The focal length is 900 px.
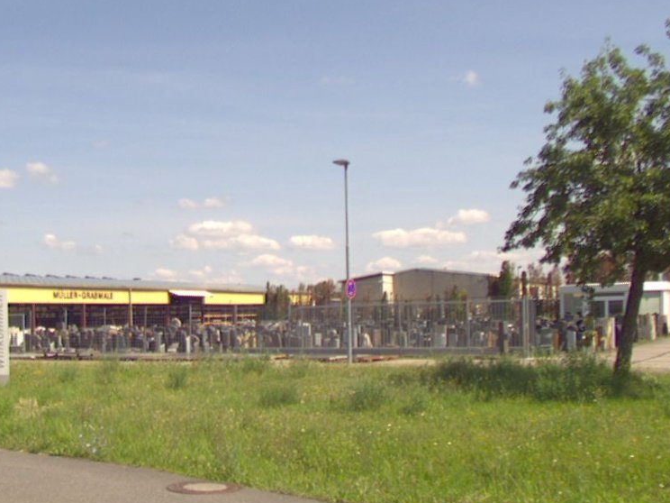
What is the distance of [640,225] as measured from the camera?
1366 cm

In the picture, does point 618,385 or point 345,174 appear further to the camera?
point 345,174

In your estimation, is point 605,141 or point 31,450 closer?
point 31,450

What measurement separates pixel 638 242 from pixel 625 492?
6.71 meters

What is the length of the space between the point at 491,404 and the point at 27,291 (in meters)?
46.2

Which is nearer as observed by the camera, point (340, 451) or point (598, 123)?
point (340, 451)

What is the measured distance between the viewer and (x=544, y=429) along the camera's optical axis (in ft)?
37.9

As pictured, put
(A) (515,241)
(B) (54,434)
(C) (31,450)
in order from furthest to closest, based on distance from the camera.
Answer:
(A) (515,241) → (B) (54,434) → (C) (31,450)

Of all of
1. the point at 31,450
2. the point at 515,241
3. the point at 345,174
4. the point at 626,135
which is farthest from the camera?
the point at 345,174

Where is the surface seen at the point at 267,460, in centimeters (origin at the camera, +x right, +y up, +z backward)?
(-79, -240, -1058)

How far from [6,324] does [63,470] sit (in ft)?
30.0

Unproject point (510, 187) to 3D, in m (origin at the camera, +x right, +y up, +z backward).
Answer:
(2.85, 1.00, -16.19)

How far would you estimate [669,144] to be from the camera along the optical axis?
49.6 ft

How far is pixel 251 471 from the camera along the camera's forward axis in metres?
9.88

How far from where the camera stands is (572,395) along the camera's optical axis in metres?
13.8

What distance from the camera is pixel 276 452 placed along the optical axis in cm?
1087

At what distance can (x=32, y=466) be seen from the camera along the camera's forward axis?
33.8 ft

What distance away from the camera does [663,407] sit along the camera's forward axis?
13479 mm

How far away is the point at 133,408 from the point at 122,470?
3.49 metres

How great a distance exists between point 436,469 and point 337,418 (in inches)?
131

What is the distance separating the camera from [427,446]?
10663 millimetres

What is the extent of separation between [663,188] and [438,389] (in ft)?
14.8

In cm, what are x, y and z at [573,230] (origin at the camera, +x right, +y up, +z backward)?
(335, 26, -1408)
